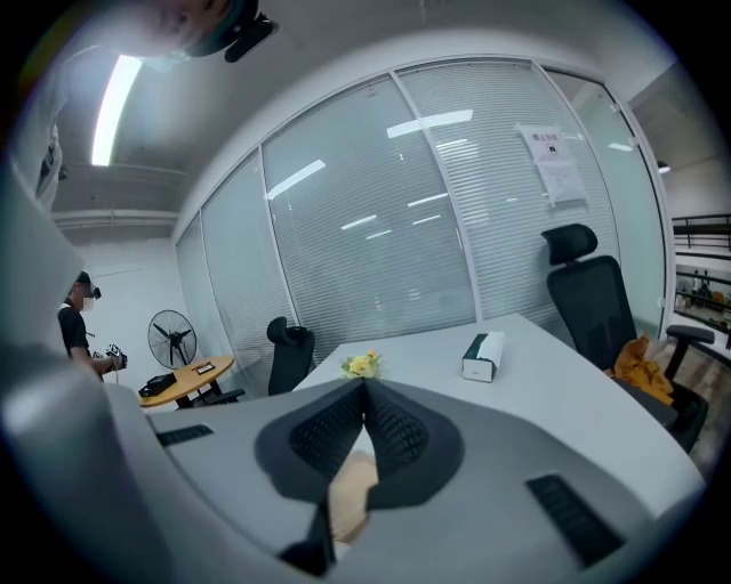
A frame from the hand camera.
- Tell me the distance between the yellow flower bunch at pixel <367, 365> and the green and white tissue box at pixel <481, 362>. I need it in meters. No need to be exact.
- About 0.36 m
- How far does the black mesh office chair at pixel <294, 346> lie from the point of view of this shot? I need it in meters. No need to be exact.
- About 0.96 m
